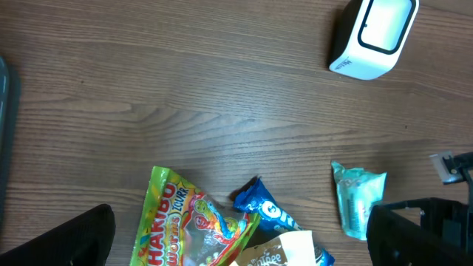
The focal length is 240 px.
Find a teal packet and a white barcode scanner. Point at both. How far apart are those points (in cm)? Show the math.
Teal packet: at (360, 184), depth ≈ 37.1 cm
White barcode scanner: at (375, 23), depth ≈ 34.9 cm
Gap across the image ≈ 24.1 cm
Depth gap = 37.1 - 34.9 = 2.2 cm
Total distance = √(gap across the image² + depth gap²) = √(24.1² + 2.2²) = 24.2 cm
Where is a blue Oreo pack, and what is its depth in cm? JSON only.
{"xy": [255, 200], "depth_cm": 34.9}
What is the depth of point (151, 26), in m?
0.364
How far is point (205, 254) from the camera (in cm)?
31.4
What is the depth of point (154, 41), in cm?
36.4
